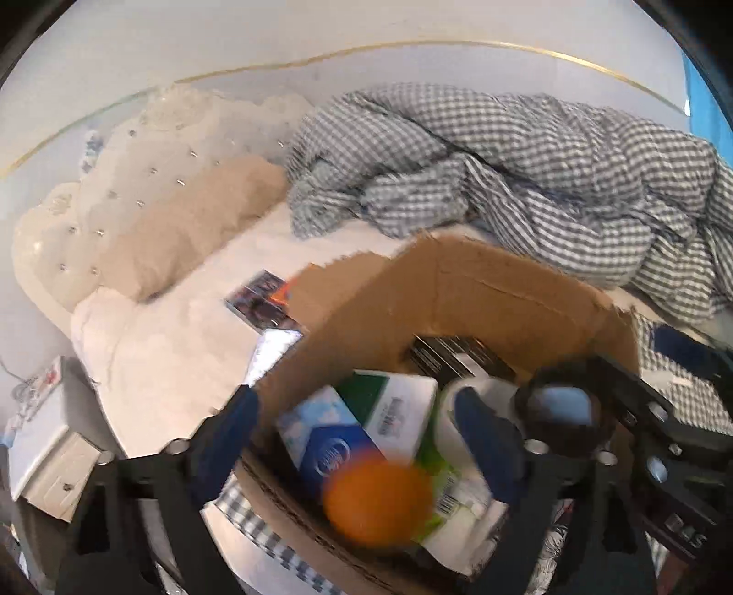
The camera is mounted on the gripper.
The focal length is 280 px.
1. Give me the range from the camera to the torn cardboard box at <481, 284>. Measure in centimetres.
approx. 28.2 cm
2. Where along the depth axis is the spot at <580, 180>, counting from the camera (centimetres)?
approx. 33.0 cm
3. At what distance from the camera does the spot at <491, 271> appear (centimetres)?
approx. 26.6 cm
4. Is the distance from the camera to the spot at <572, 149> greater than the distance to the spot at <265, 246>?
no
5. When you look at this picture and think about how far things are from the camera, which would you say is nearer, the spot at <150, 350> or the spot at <471, 528>?
the spot at <471, 528>
6. Compute the depth of the spot at <507, 298> in camera coordinates. Measure in centimetres.
approx. 27.0 cm
7. what is distance between the torn cardboard box at <481, 284> and the spot at <150, 350>
Measure in centimetres.
approx. 52.1 cm
